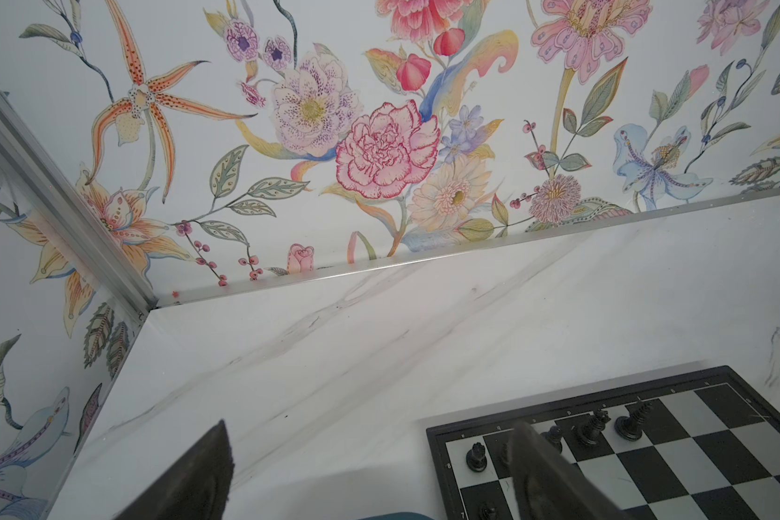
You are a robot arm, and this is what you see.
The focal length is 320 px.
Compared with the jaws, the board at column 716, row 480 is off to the right.
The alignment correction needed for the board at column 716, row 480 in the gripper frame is 0.285 m right and 0.176 m down.
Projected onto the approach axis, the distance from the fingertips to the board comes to 0.091 m.
